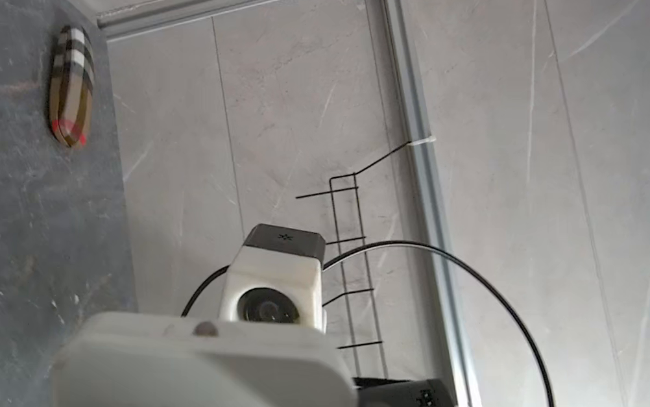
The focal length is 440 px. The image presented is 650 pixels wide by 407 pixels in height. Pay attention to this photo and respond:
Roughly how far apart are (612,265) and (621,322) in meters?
0.08

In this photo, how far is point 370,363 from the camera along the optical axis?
732mm

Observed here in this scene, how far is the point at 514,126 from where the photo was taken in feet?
2.46

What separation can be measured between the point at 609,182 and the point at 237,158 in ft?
1.80

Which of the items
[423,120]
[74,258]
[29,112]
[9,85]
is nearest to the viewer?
[9,85]

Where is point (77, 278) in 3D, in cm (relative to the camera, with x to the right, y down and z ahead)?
(-29.8, 8.5, 47.5)

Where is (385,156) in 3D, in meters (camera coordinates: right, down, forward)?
(0.087, -0.072, 0.741)

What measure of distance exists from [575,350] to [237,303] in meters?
0.72

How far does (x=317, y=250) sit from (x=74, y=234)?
1.440 ft

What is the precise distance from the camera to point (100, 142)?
1.932ft

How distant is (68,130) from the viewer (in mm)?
452

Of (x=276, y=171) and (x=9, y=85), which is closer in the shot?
(x=9, y=85)

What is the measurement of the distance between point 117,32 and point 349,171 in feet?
1.51

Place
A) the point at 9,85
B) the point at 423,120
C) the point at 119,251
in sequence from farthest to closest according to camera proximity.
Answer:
the point at 423,120 > the point at 119,251 > the point at 9,85

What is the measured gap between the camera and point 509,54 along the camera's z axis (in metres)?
0.75

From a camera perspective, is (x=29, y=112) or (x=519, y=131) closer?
(x=29, y=112)

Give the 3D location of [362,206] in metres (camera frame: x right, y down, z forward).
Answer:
(0.051, 0.003, 0.739)

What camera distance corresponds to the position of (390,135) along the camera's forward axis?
74.7 cm

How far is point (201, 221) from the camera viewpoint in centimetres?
72.4

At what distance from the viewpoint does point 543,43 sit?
29.72 inches

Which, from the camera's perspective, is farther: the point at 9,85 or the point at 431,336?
the point at 431,336

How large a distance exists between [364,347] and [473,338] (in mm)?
159

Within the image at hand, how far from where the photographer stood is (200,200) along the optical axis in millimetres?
724
